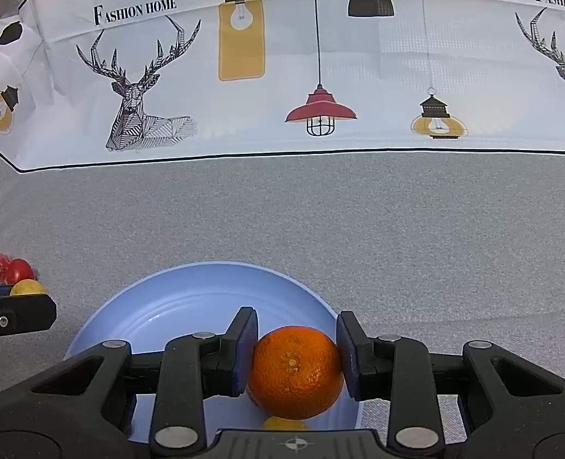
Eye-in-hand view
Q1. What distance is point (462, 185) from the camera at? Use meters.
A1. 0.366 m

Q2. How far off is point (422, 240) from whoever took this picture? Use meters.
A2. 0.325 m

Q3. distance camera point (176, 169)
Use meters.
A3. 0.435 m

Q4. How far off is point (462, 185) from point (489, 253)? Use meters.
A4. 0.087 m

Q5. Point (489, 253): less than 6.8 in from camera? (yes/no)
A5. no

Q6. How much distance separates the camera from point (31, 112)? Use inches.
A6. 20.3 in

